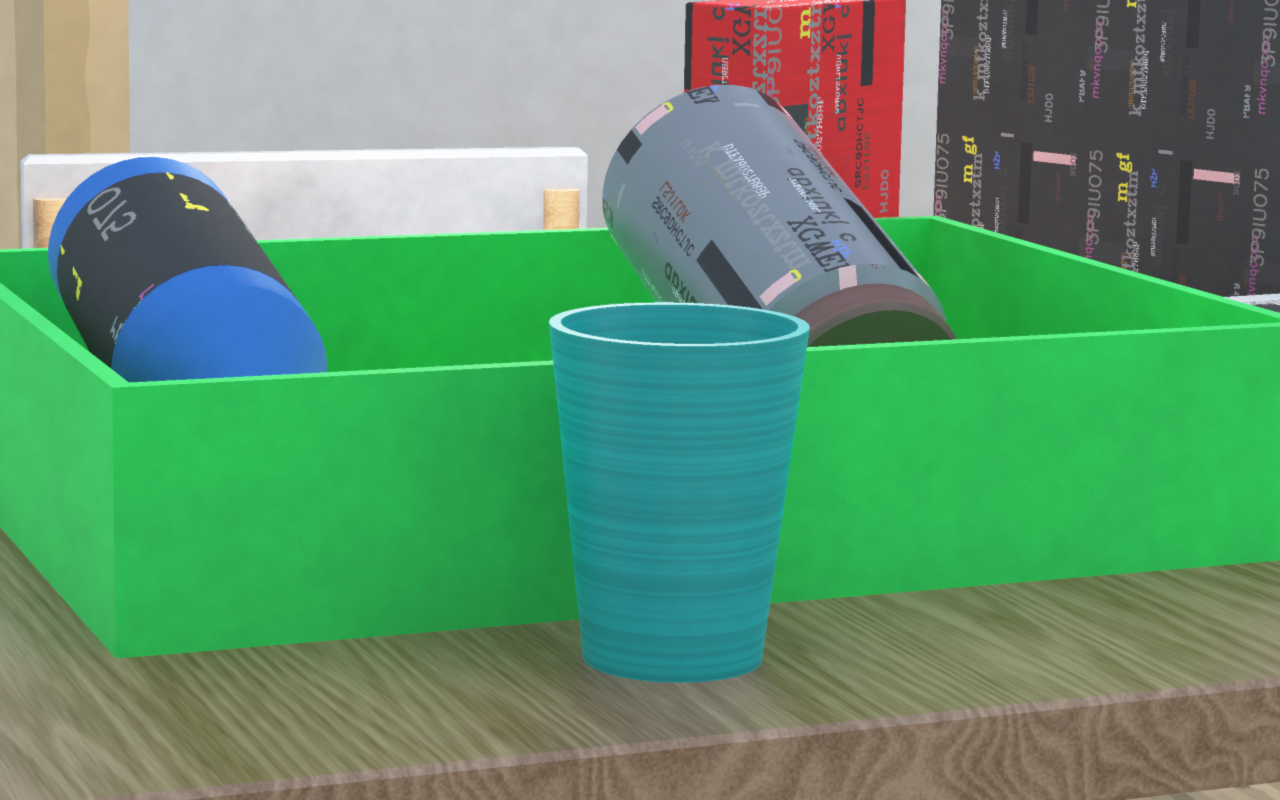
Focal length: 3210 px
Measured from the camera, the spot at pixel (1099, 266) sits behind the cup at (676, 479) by 27 cm.
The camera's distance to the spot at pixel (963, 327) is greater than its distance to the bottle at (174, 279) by 23 cm.
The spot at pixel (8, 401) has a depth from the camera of 100 cm.
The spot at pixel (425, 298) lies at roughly 116 cm from the camera.
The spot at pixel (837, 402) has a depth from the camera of 94 cm.
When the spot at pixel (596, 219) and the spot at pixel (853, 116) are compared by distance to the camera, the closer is the spot at pixel (853, 116).
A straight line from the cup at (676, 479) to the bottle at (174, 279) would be 21 cm long.
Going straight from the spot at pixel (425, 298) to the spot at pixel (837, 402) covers 26 cm.
